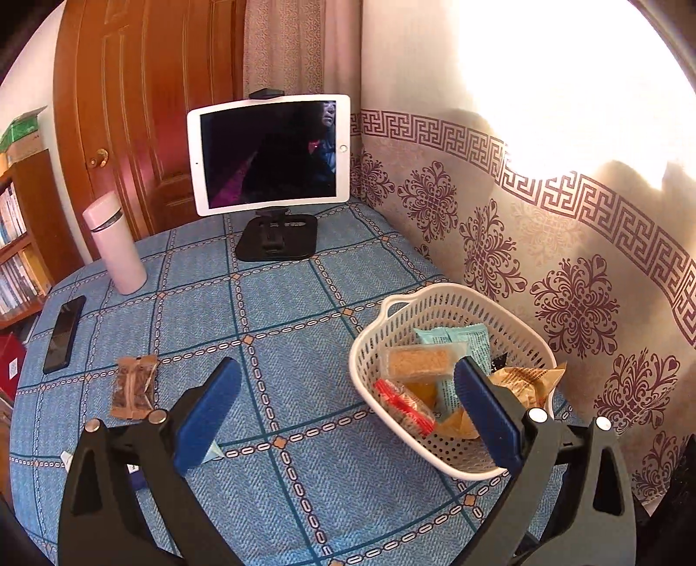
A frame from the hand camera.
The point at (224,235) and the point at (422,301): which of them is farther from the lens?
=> the point at (224,235)
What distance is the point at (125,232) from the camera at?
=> approx. 30.3 centimetres
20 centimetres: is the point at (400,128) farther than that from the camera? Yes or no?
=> yes
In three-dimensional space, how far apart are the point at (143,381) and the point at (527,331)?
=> approx. 40.4 centimetres
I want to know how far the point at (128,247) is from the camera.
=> approx. 31.4 centimetres
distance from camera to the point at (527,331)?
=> approx. 21.5 centimetres
